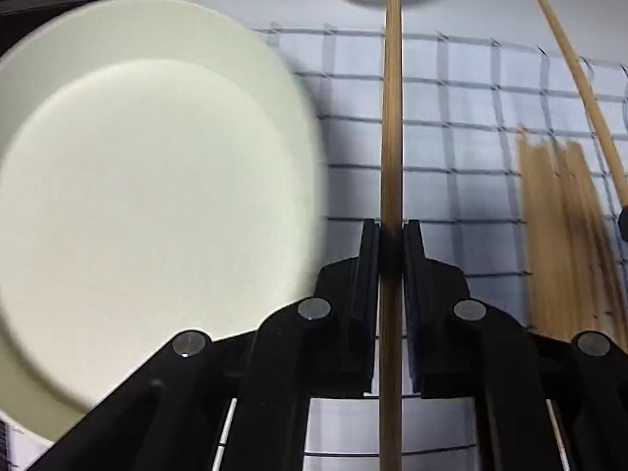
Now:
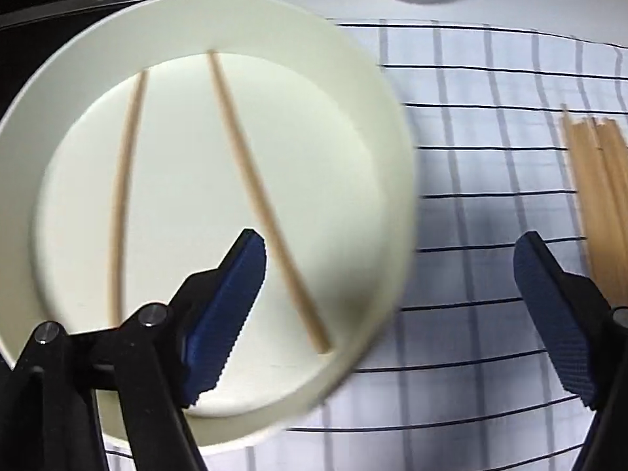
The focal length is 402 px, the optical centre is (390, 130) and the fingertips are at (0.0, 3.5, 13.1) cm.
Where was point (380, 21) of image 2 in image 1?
[326, 29]
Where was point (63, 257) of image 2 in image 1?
[9, 257]
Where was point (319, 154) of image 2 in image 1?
[242, 170]
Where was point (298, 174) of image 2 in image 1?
[220, 190]
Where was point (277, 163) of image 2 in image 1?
[202, 178]
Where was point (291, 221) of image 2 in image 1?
[207, 239]
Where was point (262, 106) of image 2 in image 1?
[193, 117]
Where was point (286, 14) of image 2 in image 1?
[219, 22]
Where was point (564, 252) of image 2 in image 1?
[503, 288]
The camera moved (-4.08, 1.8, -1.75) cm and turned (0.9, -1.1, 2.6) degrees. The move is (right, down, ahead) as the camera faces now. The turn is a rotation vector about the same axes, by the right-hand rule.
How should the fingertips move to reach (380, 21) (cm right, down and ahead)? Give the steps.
Match in image 1: (326, 29)
Lens distortion: small
With the camera's turn undone = (326, 29) rotated by (-0.9, 1.1, -2.6) degrees = (330, 39)
Parallax in x = 330 - 380 = -50 px
Pixels from centre = 330 - 390 = -60 px
Depth = (focal length · move right - pixels from centre · move ahead) / parallax = (402 · (-4.08) - (-60) · (-1.75)) / (-50) = (-1640.16 - 105) / (-50) = -1745.16 / (-50) = 34.9 cm
Right of the camera ≈ -0.9 cm
Down from the camera ≈ -9.7 cm
From the fingertips = (right, down, depth) - fingertips = (-0.9, -9.7, 34.9) - (0.0, 3.5, 13.1) = (-0.9, -13.2, 21.8) cm
Between the fingers? no
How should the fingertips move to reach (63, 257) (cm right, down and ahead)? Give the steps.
Match in image 1: (9, 257)
Lens distortion: too large to triangulate
Depth by eye ≈ 19.4 cm
Right of the camera ≈ -22.2 cm
Down from the camera ≈ 8.6 cm
From the fingertips = (right, down, depth) - fingertips = (-22.2, 8.6, 19.4) - (0.0, 3.5, 13.1) = (-22.2, 5.1, 6.3) cm
Between the fingers? no
